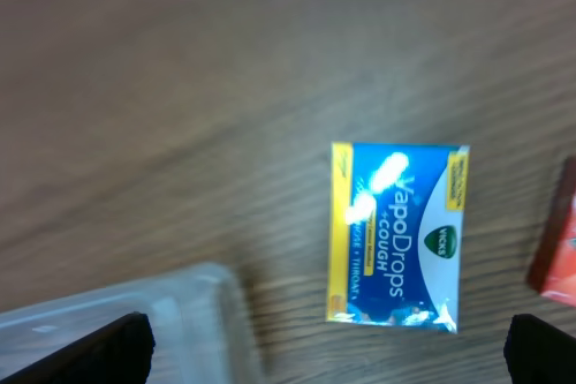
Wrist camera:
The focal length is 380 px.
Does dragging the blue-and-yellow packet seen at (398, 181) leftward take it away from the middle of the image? no
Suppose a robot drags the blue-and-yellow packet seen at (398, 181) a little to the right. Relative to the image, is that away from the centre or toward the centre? away from the centre
